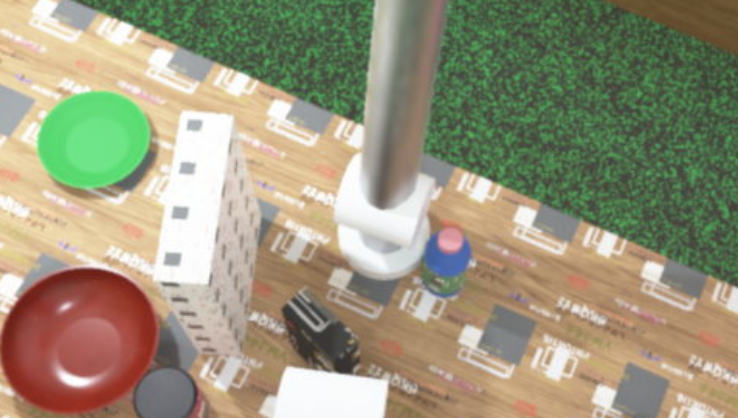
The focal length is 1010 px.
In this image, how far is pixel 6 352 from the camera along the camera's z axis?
1.289 meters

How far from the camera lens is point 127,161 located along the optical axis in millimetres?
1421

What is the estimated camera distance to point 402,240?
123.7 cm

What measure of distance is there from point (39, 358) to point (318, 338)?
39.6cm

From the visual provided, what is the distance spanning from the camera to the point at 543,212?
55.03 inches

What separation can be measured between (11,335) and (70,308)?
0.077 metres

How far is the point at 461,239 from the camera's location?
123.0cm

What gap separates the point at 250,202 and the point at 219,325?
17.8 cm

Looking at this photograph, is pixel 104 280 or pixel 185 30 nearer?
pixel 104 280

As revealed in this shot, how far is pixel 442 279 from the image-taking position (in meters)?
1.283

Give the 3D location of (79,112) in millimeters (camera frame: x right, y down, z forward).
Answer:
(-401, -135, 1450)

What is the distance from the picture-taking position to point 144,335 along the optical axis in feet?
4.321

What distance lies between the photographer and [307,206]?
1.404 meters

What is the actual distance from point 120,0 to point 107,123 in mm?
1289

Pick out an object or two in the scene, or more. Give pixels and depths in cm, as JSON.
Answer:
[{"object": "bowl", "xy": [78, 339], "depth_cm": 133.0}, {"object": "plate", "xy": [93, 138], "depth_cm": 144.2}, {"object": "box", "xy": [321, 336], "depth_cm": 115.0}]

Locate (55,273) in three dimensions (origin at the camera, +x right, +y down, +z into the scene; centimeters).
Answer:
(-39.5, 8.2, 131.8)
